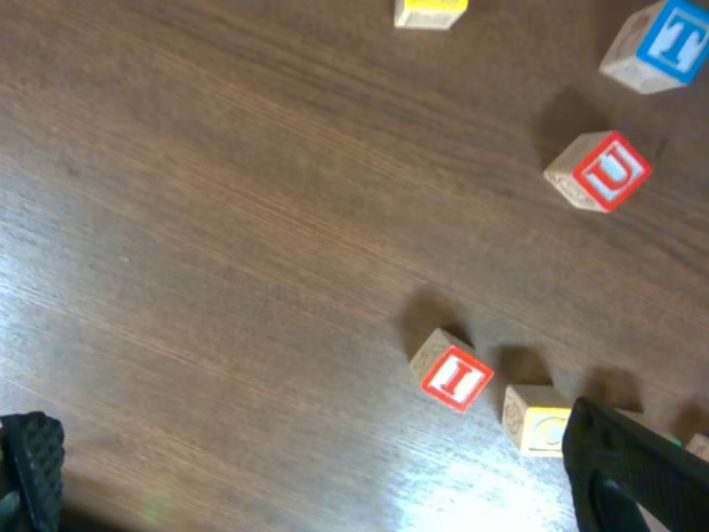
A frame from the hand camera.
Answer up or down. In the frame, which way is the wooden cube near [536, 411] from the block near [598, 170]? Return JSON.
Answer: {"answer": "down"}
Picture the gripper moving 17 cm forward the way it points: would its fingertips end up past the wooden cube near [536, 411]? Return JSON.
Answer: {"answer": true}
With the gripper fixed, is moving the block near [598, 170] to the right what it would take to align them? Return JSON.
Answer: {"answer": false}
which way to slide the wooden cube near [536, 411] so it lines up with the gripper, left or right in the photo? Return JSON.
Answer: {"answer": "left"}
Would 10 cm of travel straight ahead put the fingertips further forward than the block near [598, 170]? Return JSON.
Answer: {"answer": false}
